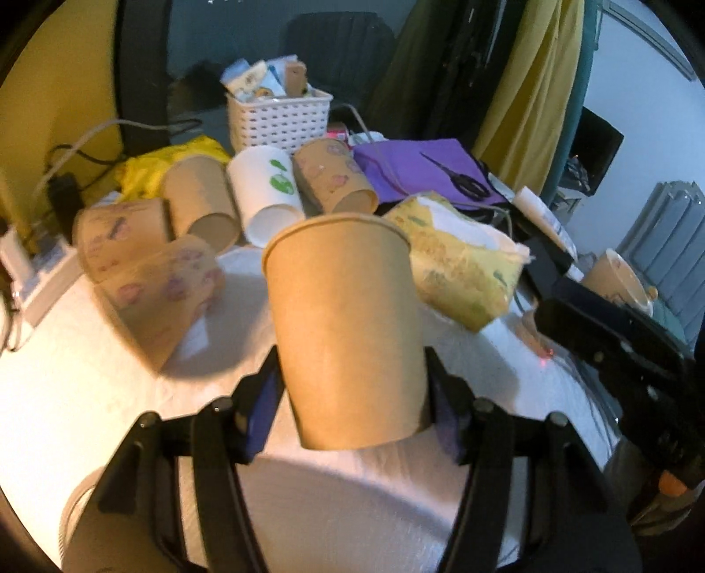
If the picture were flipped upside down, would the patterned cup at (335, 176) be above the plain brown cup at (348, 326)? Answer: no
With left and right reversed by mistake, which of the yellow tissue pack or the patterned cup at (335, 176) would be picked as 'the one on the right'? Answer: the patterned cup
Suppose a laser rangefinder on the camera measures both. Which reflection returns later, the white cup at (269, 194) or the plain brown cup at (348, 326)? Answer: the white cup
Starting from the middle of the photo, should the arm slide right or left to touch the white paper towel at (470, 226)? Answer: right
